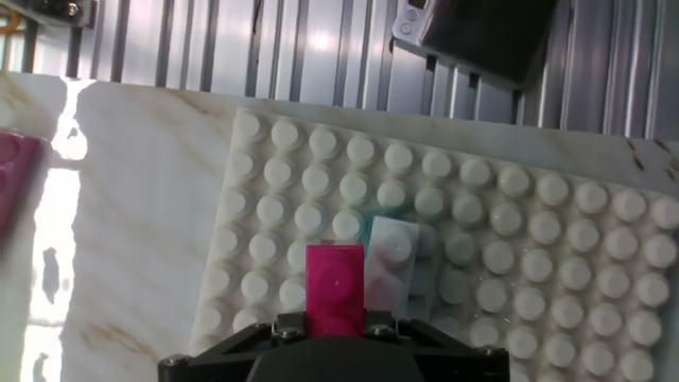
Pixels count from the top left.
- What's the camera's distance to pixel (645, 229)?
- 15.7 in
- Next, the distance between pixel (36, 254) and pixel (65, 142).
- 4.0 in
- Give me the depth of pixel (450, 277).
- 15.6 in
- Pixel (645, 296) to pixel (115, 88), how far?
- 19.1 in
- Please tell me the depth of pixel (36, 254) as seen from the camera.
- 16.8 in
